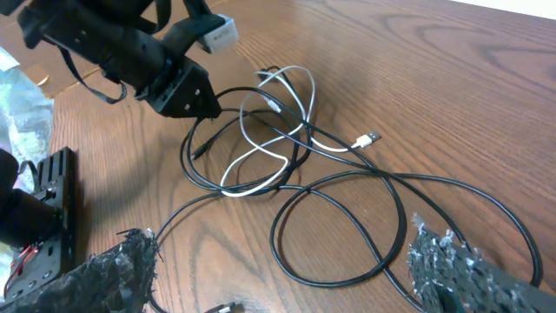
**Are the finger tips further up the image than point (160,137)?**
No.

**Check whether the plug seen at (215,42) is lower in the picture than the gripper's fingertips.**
No.

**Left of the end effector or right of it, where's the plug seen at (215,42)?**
Left.

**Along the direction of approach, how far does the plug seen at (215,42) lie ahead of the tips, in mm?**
264 mm.

